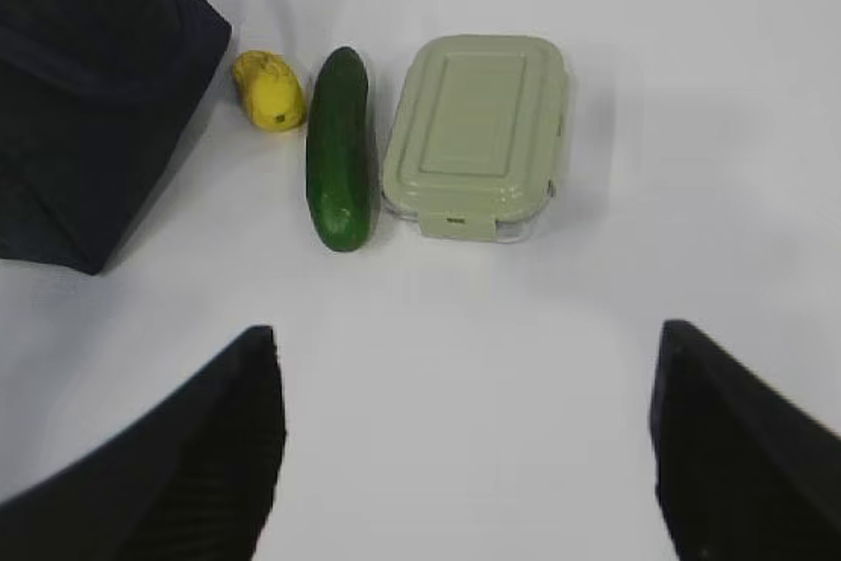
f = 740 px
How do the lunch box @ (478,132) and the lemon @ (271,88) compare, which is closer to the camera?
the lunch box
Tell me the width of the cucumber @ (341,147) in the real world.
43 mm
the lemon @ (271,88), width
44 mm
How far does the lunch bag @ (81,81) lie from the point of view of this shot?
429 mm
